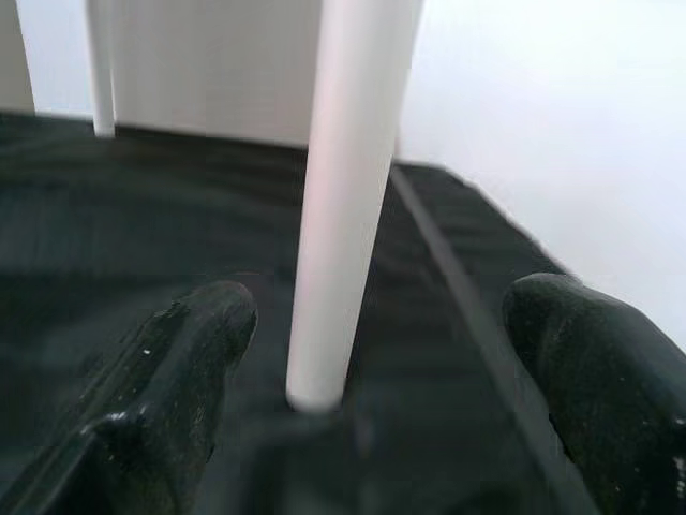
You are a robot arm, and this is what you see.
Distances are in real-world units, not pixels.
Q1. Measure the straight-line distance from the point at [108, 413] to the point at [210, 347]. Round it.
A1. roughly 2 cm

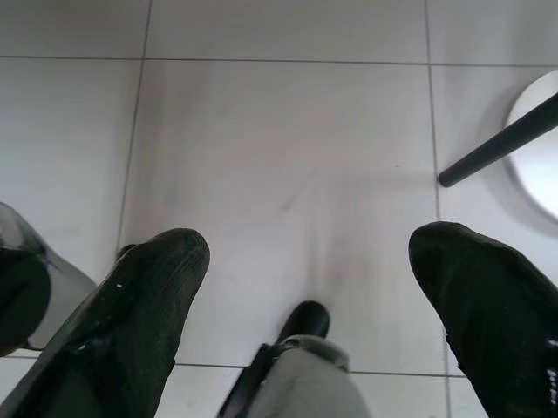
Q2. Measure the straight-line distance from the point at [23, 278] to the point at [127, 220]. Round it.
A2. roughly 37 cm

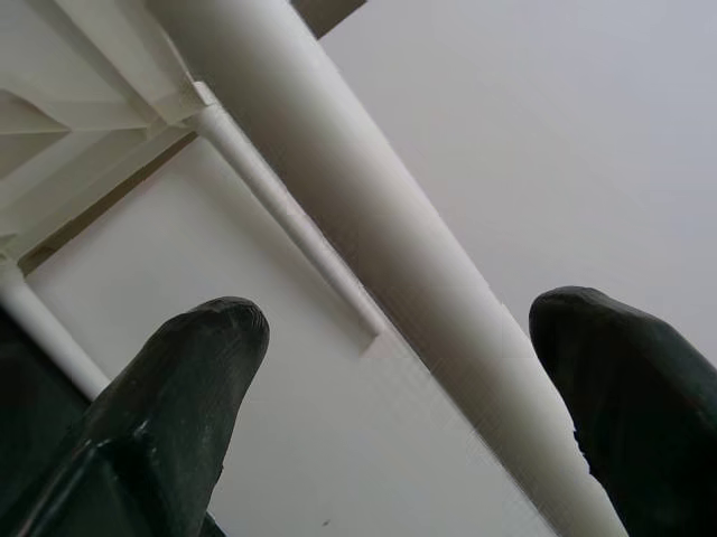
Q3. Measure the straight-line distance from the point at [612, 482] to the point at [164, 370]. Round it.
A3. roughly 7 cm

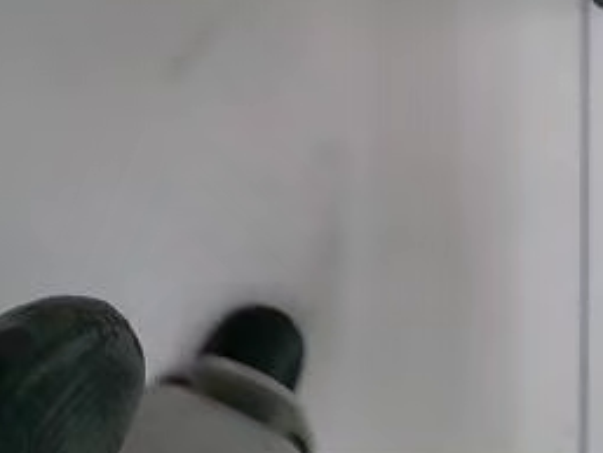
Q4. Measure the straight-line distance from the point at [550, 130] to the point at [571, 238]. Round it.
A4. roughly 7 cm

